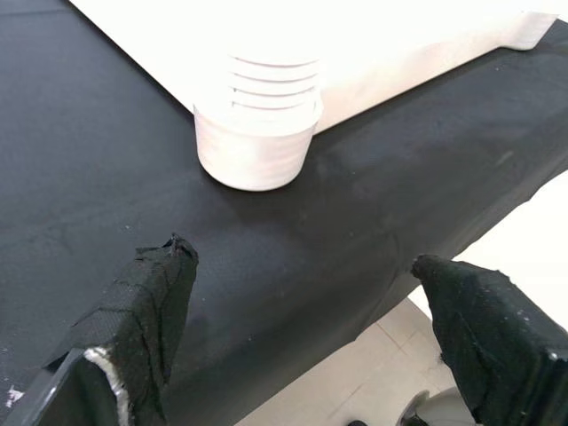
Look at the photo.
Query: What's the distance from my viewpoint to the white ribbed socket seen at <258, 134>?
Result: ~14.7 centimeters.
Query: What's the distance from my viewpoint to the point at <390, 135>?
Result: ~22.0 centimeters.
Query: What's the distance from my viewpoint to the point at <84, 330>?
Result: ~6.1 centimeters.
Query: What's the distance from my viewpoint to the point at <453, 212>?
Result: ~20.8 centimeters.
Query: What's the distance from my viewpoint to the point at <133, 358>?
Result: ~6.5 centimeters.
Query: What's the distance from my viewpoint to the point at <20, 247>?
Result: ~13.7 centimeters.
